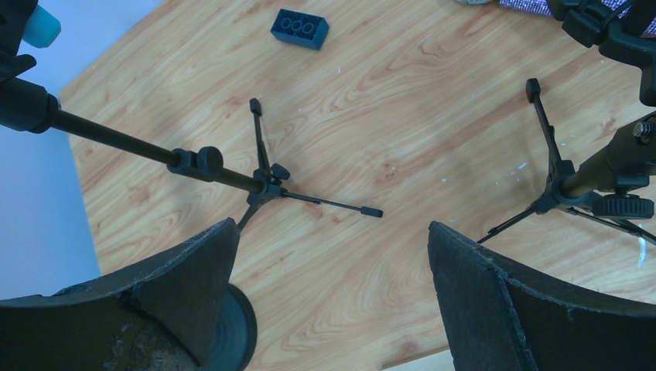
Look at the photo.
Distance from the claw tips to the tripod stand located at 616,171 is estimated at 13.0 cm.
